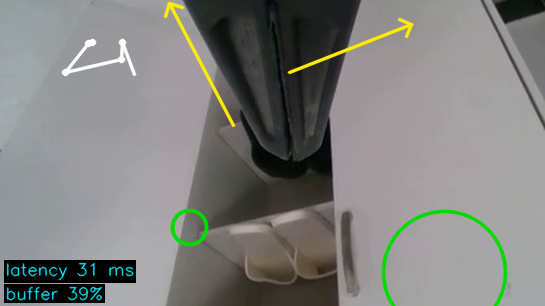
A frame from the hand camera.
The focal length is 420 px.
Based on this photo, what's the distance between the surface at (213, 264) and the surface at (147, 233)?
about 4 inches

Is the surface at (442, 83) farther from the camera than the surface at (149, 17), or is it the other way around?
the surface at (149, 17)

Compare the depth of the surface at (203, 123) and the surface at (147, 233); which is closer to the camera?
the surface at (147, 233)

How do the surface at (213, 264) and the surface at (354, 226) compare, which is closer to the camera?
the surface at (354, 226)

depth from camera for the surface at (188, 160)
about 20 inches

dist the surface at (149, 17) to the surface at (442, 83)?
about 18 inches

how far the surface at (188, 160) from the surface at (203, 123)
about 2 inches

